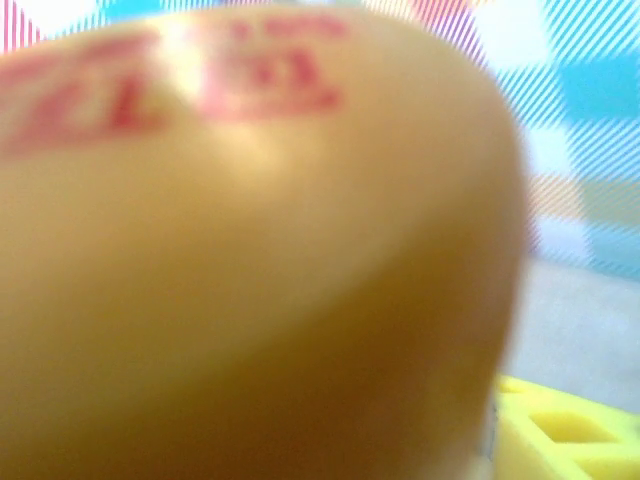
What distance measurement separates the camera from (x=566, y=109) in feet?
1.67

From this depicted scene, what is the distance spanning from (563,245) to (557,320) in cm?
14.7

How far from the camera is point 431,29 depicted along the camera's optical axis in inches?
22.35

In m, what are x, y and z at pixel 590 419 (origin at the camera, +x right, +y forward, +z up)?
(0.047, 0.066, -0.030)

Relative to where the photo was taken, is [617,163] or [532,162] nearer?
[617,163]

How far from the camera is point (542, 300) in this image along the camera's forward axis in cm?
63.4

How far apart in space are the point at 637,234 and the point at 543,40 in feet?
1.02

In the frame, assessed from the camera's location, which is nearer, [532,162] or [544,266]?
[532,162]

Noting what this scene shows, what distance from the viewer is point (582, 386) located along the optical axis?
512mm

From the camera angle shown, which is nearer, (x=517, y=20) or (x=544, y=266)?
(x=517, y=20)

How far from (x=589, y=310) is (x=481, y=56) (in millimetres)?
405

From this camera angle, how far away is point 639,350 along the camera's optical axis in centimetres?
51.0

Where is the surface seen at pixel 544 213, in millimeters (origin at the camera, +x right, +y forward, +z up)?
(384, 653, 47)

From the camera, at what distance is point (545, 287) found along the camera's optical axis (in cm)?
64.8

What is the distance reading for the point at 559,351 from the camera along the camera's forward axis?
55.9 cm

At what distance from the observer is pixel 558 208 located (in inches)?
24.64

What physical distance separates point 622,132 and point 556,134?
0.255 ft

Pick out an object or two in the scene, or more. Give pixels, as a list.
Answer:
- bottle [250, 250]
